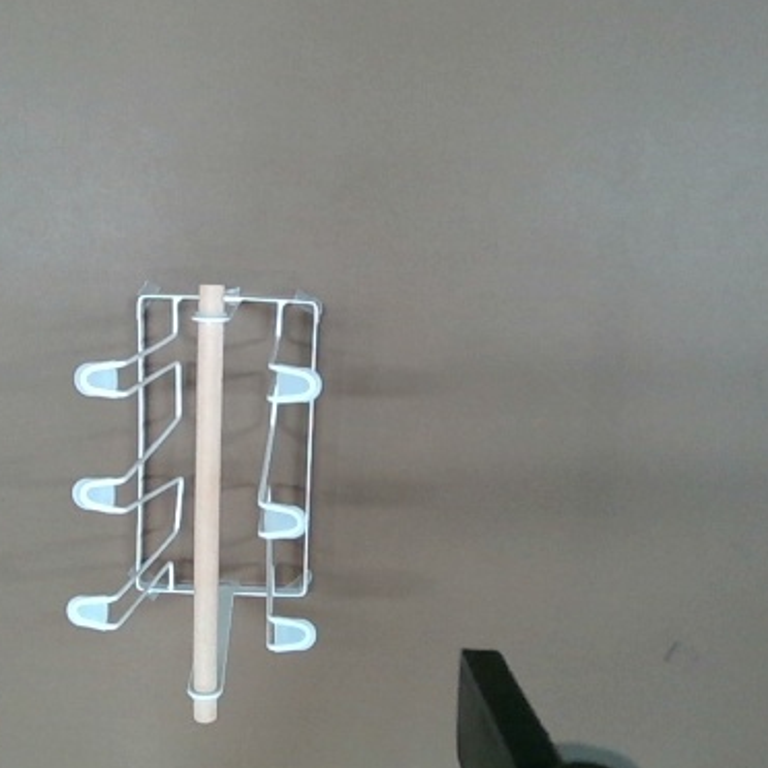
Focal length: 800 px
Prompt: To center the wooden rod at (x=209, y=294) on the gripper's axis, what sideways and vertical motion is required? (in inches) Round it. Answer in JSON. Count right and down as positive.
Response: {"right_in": -1, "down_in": -4}

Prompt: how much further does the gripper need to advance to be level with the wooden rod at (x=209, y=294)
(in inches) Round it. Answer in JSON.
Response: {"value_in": 10}

